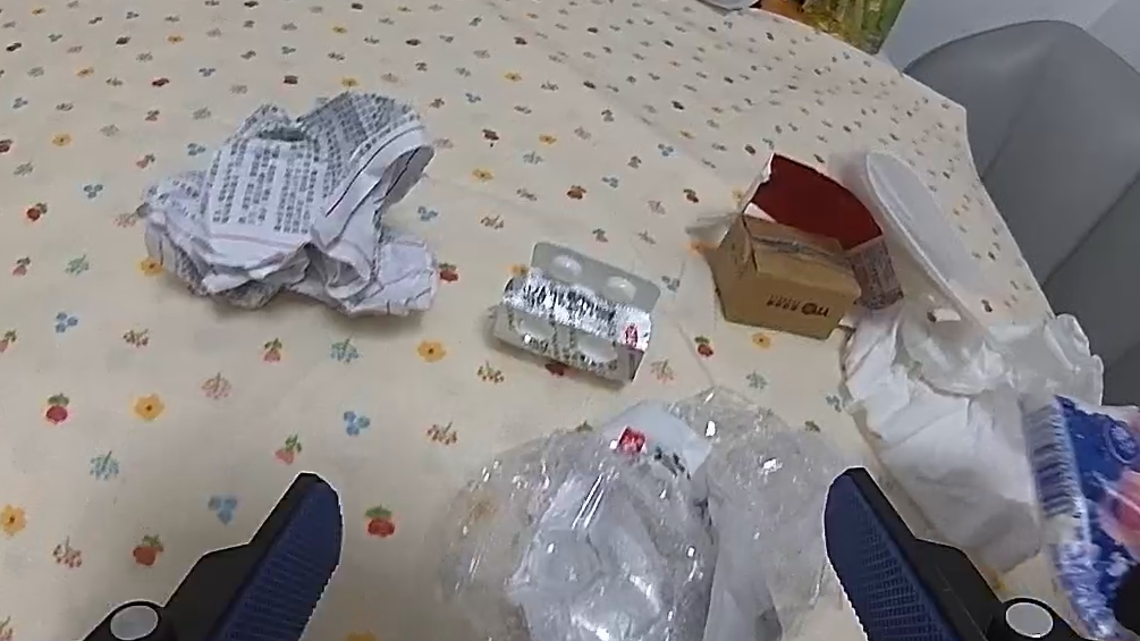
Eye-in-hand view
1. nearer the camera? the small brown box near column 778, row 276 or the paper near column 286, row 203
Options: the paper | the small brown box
the paper
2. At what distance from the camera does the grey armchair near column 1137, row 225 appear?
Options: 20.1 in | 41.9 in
20.1 in
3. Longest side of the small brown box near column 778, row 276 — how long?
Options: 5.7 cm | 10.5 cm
5.7 cm
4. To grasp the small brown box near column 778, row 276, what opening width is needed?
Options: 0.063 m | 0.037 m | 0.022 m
0.037 m
